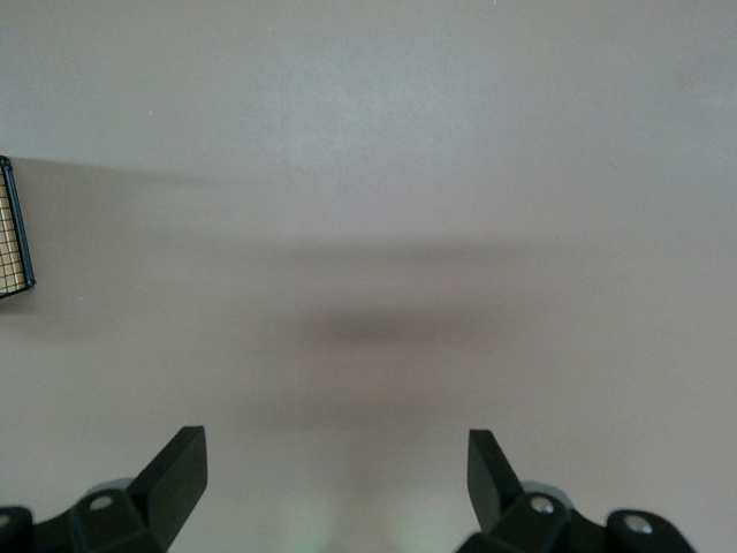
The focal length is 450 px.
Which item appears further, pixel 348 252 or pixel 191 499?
pixel 348 252

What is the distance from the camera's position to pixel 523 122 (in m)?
0.497

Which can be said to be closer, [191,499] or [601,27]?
[191,499]

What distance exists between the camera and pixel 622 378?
56.4 cm

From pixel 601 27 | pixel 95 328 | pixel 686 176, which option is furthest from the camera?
pixel 95 328

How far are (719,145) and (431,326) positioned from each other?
15.17 inches

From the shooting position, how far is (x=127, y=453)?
1.966 ft

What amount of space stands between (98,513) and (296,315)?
45.0 centimetres

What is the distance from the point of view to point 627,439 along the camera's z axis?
1.912 feet

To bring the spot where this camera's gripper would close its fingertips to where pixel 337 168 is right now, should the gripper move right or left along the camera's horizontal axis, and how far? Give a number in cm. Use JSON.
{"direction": "left", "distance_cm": 2.8}

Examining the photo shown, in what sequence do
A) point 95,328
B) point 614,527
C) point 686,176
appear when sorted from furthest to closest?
point 95,328, point 686,176, point 614,527

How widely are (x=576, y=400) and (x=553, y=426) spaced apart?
0.152 ft

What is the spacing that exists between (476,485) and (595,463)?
22.07 inches

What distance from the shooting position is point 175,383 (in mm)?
575

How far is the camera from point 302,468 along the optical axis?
599mm

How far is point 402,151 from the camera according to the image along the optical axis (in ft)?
1.660

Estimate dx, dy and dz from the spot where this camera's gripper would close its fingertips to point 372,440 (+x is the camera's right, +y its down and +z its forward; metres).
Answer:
(0.012, 0.155, 0.424)

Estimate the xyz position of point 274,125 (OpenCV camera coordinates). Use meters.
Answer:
(-0.109, -0.173, 0.502)

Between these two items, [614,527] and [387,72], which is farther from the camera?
[387,72]

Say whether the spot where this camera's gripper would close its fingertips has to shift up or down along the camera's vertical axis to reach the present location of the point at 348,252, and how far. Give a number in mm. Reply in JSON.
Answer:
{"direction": "up", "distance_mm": 90}

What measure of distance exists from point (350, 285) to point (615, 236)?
0.319 metres

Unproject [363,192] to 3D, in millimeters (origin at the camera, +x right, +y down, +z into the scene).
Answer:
(-9, -99, 517)

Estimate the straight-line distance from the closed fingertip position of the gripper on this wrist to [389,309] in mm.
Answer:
386

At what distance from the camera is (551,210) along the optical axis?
20.39 inches

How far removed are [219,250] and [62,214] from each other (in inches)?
7.57

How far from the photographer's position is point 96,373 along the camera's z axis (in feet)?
1.883

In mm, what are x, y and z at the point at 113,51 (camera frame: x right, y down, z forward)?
(-285, -251, 487)
